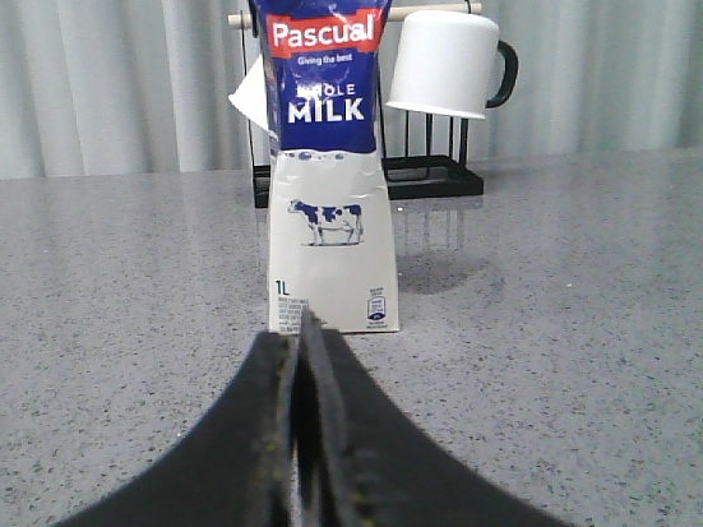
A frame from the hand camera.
- Depth estimate for the milk carton at x=318, y=7, please. A rough figure will do.
- about 299 millimetres
- Estimate the camera's range to the ribbed white HOME cup at x=445, y=54. A rough figure will do.
- about 545 millimetres
- Does the ribbed white HOME cup at x=445, y=54 surpass 59 millimetres in width?
- yes
